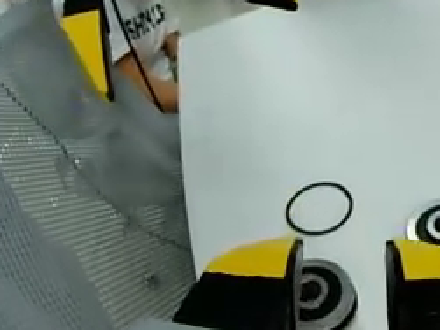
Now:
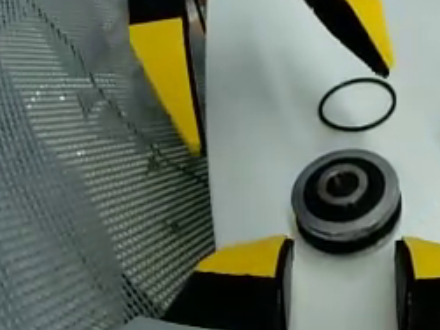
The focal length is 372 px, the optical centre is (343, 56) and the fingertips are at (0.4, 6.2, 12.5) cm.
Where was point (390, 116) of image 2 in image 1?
[347, 220]
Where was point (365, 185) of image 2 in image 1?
[326, 292]
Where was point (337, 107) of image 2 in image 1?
[301, 212]
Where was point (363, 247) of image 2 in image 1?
out of view
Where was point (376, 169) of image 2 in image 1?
[335, 277]
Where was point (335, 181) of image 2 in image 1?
[302, 288]
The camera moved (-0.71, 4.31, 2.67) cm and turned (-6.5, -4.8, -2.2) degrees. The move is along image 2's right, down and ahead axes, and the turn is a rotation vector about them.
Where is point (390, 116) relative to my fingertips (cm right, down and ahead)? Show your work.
Same point in image 1: (347, 220)
Lens distortion: too large to triangulate
Depth by eye ≈ 19.1 cm
Right of the camera = (x - centre x) * depth / focal length = (390 - 343) * 19.1 / 372 = 2.4 cm
Down from the camera = (y - centre y) * depth / focal length = (116 - 56) * 19.1 / 372 = 3.1 cm
Offset = (right, down, depth) - fingertips = (2.4, 3.1, 19.1) - (0.4, 6.2, 12.5) = (2.0, -3.1, 6.6) cm
Would the fingertips close on that exact spot? no
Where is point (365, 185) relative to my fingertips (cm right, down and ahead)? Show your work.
Same point in image 1: (326, 292)
Lens distortion: too large to triangulate
Depth by eye ≈ 13.2 cm
Right of the camera = (x - centre x) * depth / focal length = (365 - 343) * 13.2 / 372 = 0.8 cm
Down from the camera = (y - centre y) * depth / focal length = (185 - 56) * 13.2 / 372 = 4.6 cm
Offset = (right, down, depth) - fingertips = (0.8, 4.6, 13.2) - (0.4, 6.2, 12.5) = (0.4, -1.6, 0.7) cm
Would the fingertips close on that exact spot? maybe
